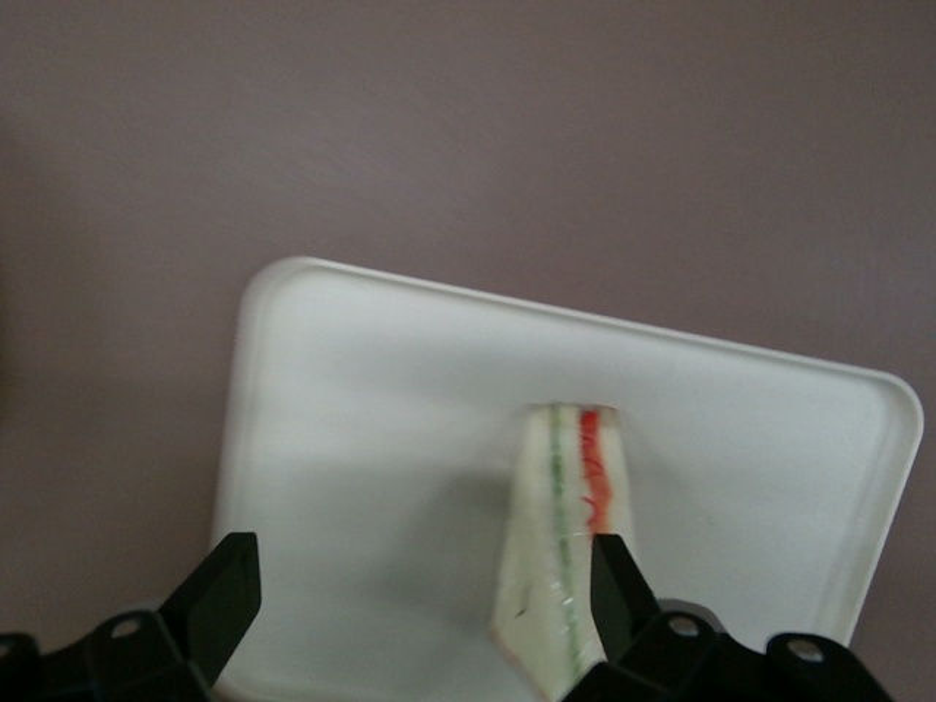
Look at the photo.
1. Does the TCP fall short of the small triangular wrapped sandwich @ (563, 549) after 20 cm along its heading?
no
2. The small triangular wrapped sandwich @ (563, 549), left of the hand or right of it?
right
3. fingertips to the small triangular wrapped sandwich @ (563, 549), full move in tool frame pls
right 5.5 cm / down 5.1 cm / forward 9.0 cm
